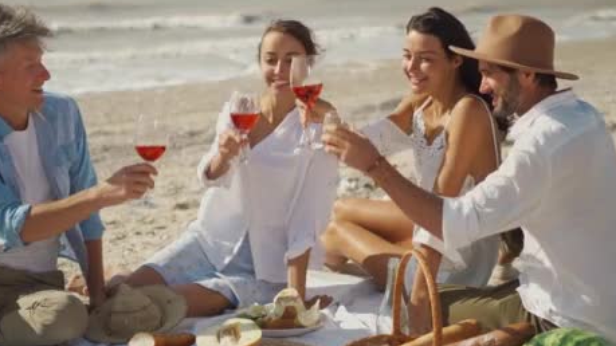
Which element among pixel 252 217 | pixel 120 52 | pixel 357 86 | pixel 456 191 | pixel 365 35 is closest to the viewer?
pixel 456 191

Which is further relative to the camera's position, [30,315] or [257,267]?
[257,267]

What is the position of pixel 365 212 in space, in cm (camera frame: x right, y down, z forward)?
(41, 28, 645)

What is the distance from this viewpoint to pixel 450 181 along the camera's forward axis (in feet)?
16.0

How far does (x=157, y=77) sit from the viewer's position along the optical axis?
1711 cm

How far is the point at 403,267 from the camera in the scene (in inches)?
167

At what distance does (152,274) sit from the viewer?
5.78 m

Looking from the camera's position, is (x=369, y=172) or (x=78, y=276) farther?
(x=78, y=276)

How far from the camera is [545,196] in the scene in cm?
415

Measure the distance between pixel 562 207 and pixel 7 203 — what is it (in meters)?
2.87

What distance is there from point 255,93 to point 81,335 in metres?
1.70

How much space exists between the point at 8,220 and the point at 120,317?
86 centimetres

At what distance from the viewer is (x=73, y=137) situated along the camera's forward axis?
5.36m

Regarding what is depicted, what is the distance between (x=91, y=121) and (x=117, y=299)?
7.70 meters

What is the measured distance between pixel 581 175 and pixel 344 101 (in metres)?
10.0

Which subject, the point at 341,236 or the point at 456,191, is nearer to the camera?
the point at 456,191

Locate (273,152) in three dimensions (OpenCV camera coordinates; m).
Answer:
(-0.22, -0.13, 5.72)

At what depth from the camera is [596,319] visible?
4.39m

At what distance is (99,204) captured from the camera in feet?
15.1

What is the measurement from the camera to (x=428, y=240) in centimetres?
461

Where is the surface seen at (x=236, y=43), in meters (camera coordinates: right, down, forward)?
(-1.88, -3.42, 23.59)

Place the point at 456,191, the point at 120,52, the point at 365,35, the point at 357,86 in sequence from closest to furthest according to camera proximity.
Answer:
1. the point at 456,191
2. the point at 357,86
3. the point at 120,52
4. the point at 365,35

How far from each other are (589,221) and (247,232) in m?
2.42
